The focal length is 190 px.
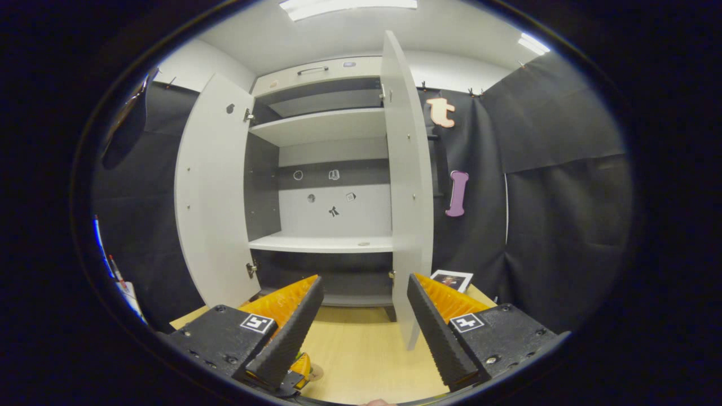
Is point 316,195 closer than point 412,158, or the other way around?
point 412,158

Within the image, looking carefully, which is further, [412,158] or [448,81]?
[448,81]

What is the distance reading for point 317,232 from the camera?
0.762m

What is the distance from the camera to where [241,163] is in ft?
1.540

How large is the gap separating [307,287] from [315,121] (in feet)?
1.811

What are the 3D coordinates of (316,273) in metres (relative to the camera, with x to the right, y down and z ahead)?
(-0.220, 0.359, 0.797)

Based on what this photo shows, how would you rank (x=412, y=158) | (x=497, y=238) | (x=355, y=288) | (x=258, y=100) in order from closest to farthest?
1. (x=412, y=158)
2. (x=258, y=100)
3. (x=355, y=288)
4. (x=497, y=238)

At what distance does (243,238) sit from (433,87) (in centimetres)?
145.8

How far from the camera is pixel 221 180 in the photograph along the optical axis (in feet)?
1.265

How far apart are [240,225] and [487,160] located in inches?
49.84

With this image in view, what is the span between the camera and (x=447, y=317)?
0.077 m

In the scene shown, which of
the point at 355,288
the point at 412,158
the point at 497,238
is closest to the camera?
the point at 412,158

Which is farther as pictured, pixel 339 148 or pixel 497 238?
pixel 497 238

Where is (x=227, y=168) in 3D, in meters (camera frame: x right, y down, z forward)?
(-0.388, -0.127, 0.402)

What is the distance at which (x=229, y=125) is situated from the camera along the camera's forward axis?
0.370m

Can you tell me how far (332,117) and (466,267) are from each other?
1167 millimetres

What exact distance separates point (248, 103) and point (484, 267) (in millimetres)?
1546

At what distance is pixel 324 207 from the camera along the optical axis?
0.752 metres

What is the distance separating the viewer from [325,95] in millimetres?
550

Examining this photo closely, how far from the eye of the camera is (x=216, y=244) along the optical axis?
0.356 meters

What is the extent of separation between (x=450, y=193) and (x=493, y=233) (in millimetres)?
431

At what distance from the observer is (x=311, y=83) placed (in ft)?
1.482

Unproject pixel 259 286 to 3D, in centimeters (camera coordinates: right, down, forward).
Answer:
(-36.8, 32.2, 51.2)
